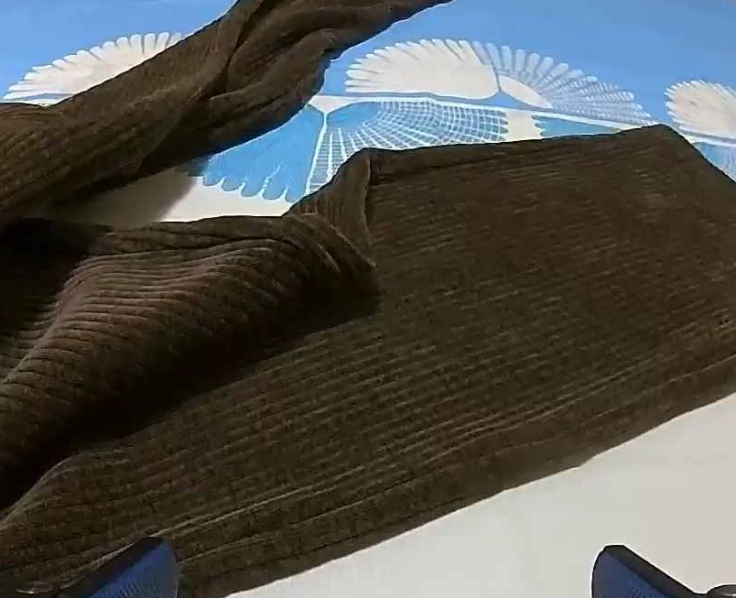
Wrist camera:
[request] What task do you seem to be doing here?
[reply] Handling or folding a garment
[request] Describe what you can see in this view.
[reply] A dark brown, ribbed piece of fabric, likely a garment, lies partly folded across a pale surface. Behind it is a blue area with white and blue fan-like patterns. The tips of two dark blue gripper fingers show at the bottom corners.
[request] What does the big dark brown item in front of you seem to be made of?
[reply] Soft ribbed fabric
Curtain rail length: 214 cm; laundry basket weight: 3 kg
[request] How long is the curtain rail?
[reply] The curtain rail is 214 cm long.
[request] Could you estimate how far point x=210, y=101 is from the camera in centimeters?
[reply] 48.0
